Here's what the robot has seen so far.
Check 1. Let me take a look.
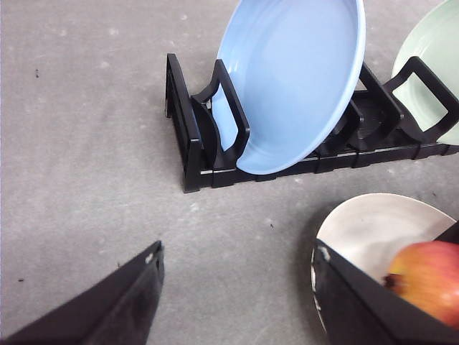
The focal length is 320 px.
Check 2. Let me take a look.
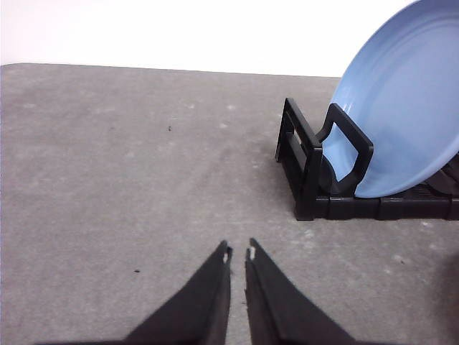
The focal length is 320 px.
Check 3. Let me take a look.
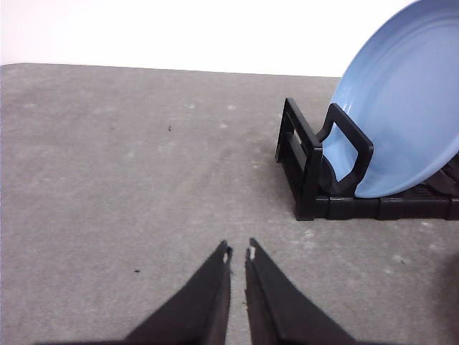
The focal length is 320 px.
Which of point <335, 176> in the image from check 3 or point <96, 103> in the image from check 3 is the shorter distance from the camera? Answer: Point <335, 176> in the image from check 3
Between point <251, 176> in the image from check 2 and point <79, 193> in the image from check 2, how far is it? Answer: 18.1 centimeters
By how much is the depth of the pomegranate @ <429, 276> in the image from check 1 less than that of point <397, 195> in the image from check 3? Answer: 7.7 centimeters
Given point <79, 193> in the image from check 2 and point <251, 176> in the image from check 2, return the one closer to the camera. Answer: Point <79, 193> in the image from check 2
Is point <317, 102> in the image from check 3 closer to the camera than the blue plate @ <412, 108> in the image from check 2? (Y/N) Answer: N
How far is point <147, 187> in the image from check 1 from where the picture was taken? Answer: 33.2 centimeters
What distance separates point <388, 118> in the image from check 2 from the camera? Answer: 34.7 centimeters
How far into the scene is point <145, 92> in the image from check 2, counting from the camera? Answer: 57.8 centimeters
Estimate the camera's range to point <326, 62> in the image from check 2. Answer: 71.9 centimeters
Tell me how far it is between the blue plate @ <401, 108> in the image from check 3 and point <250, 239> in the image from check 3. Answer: 20.3 centimeters
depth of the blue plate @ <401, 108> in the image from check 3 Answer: 33.2 centimeters
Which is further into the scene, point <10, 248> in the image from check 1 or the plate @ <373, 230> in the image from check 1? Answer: The plate @ <373, 230> in the image from check 1
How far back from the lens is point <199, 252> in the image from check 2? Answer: 27.2 centimeters
